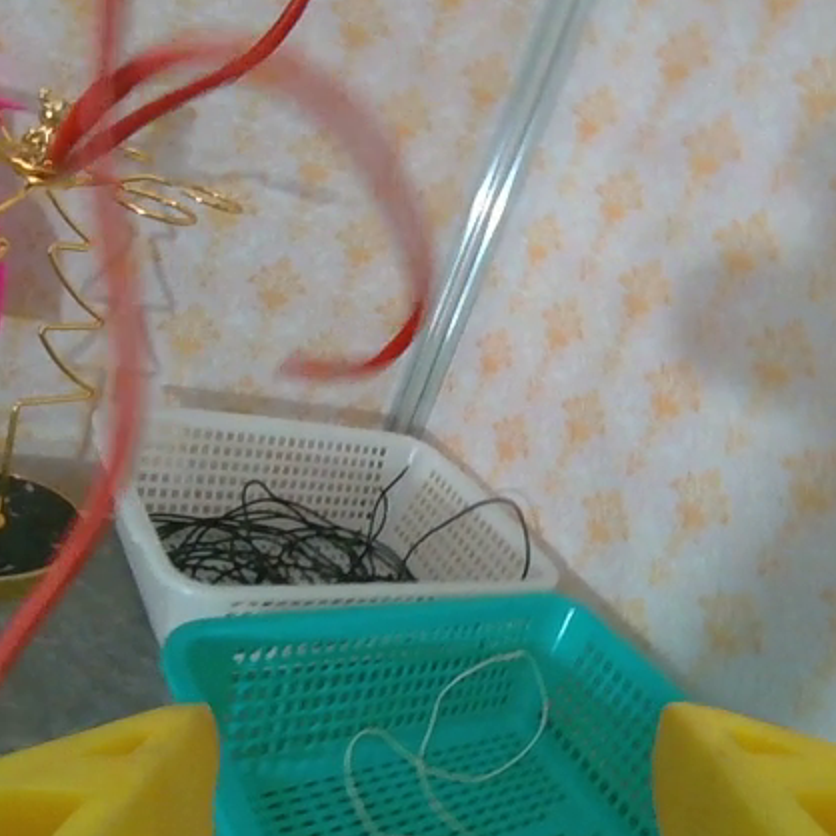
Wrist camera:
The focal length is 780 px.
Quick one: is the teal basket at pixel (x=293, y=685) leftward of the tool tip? yes
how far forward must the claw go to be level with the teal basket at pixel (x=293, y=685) I'd say 30.7 centimetres.
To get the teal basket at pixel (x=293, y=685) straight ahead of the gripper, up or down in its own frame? Shift down.
